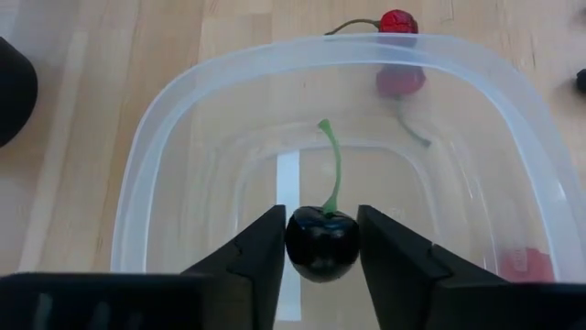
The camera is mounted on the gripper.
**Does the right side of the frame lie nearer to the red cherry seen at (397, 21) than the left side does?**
yes

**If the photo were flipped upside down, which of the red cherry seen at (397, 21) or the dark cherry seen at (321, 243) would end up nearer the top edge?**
the dark cherry

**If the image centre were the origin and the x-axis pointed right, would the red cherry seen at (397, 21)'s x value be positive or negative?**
positive

